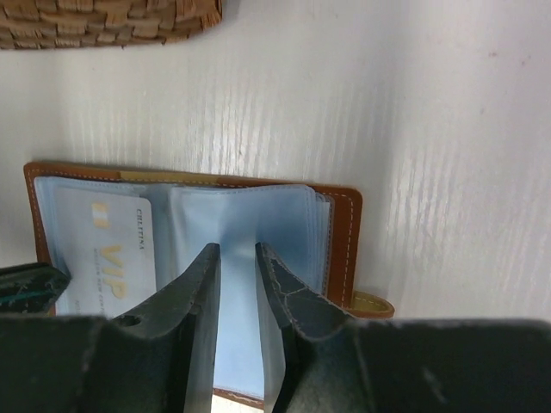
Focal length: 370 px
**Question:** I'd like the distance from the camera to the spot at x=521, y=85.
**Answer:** Close to 12.6 cm.

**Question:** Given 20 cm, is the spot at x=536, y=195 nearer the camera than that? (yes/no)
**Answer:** Yes.

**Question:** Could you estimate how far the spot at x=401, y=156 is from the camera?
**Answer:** Maybe 13.7 cm.

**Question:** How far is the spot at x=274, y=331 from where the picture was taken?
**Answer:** 7.4 cm.

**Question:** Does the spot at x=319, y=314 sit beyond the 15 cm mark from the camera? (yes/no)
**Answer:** No.

